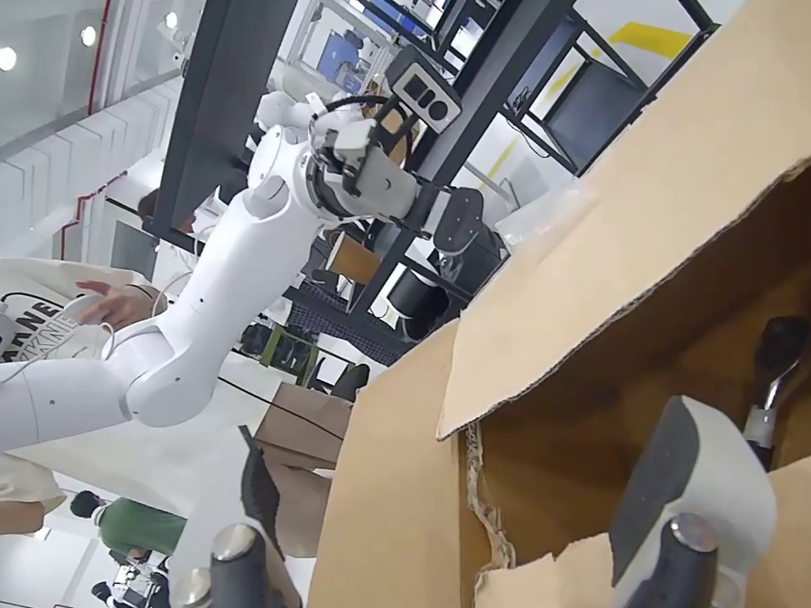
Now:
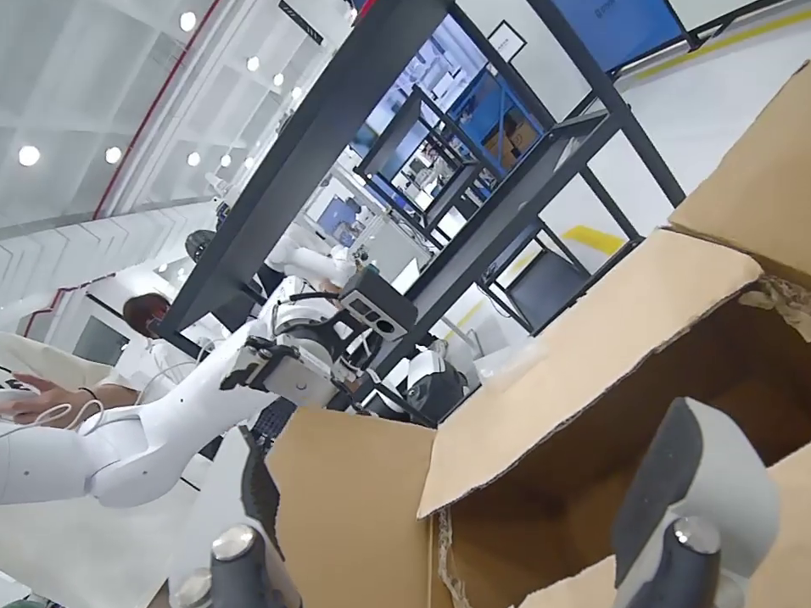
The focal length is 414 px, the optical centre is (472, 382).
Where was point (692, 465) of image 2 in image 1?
on the gripper
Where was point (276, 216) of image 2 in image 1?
[247, 64]
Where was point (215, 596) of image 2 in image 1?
on the gripper
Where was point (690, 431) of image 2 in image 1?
on the gripper
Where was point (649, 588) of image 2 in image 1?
on the gripper
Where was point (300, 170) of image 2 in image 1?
out of view
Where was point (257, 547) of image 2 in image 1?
on the gripper
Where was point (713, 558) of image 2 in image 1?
on the gripper
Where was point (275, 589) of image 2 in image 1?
on the gripper
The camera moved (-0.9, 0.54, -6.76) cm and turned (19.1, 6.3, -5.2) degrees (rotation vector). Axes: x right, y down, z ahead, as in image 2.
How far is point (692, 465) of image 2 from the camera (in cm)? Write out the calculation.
In image 1: it moves with the camera, so can't triangulate
Depth ≈ 7.6 cm
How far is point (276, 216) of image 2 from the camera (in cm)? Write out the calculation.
In image 1: (247, 64)
Lens distortion: too large to triangulate
Depth ≈ 72.3 cm
